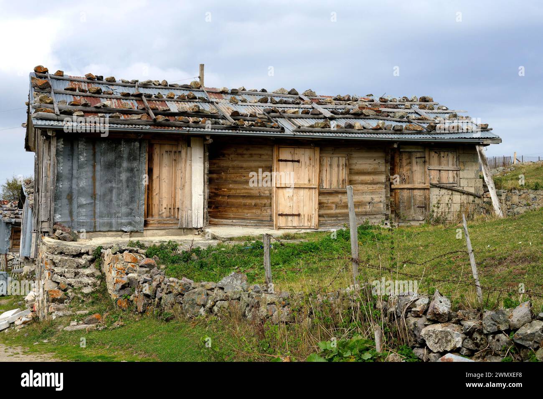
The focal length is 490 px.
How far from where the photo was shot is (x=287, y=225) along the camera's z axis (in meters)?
15.9

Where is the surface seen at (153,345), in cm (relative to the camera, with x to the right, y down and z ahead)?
(-180, 224, 754)

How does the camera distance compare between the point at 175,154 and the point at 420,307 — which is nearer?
the point at 420,307

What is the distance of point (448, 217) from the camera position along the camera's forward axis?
16.9m

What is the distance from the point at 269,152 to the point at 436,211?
242 inches

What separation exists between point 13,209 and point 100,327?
943 inches

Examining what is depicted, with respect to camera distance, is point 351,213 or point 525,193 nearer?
point 351,213

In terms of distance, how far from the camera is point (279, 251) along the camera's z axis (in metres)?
12.0

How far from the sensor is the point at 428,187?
55.7 ft

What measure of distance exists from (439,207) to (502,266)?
862cm

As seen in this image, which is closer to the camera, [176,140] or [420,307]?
[420,307]

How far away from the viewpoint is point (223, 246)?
12828 millimetres

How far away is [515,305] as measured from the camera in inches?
216

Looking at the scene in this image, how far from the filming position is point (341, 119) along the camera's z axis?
1725cm

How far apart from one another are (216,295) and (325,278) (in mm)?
1923

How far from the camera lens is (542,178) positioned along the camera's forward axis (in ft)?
78.4

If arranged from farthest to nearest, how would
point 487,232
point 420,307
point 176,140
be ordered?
point 176,140
point 487,232
point 420,307

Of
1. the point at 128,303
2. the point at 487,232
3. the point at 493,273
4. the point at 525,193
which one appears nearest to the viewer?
the point at 493,273

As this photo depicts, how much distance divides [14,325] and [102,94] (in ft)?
25.8

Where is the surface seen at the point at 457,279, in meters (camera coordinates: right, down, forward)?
(3.00, 1.28, 7.93)

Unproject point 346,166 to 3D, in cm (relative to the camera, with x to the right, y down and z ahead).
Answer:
(252, -110, 1655)

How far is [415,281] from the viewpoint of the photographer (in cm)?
734

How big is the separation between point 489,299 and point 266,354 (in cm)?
285
